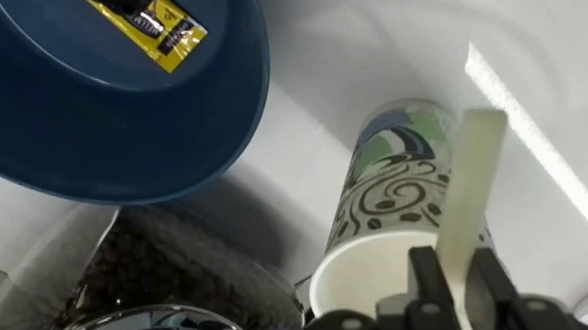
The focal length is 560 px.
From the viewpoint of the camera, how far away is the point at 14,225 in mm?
421

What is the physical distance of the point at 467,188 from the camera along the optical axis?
0.146 metres

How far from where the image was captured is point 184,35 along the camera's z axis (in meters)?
0.291

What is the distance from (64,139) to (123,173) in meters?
0.037

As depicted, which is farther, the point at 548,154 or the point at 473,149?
the point at 548,154

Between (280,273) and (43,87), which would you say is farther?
(280,273)

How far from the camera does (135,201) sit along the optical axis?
28.9 centimetres

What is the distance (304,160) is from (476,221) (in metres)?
0.197

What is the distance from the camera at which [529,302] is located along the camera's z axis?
122 mm

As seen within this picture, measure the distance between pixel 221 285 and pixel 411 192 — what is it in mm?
132

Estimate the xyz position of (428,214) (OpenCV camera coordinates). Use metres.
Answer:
(0.054, 0.020, 0.219)

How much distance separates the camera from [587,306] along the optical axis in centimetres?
37.3

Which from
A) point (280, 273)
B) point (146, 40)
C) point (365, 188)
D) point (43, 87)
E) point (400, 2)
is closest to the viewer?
point (365, 188)

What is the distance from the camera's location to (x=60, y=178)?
0.296 metres

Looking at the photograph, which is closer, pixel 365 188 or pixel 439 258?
pixel 439 258

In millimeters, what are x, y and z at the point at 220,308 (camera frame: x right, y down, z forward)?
(-39, 77, 300)

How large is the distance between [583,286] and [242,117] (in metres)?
0.277

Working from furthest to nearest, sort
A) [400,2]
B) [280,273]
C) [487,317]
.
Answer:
[280,273] > [400,2] > [487,317]

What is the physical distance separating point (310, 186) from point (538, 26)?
16.0 cm

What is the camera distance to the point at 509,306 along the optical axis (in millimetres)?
124

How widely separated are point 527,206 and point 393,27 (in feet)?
0.482

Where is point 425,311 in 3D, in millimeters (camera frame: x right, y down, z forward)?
(30, 33, 122)

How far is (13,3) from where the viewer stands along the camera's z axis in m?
0.301
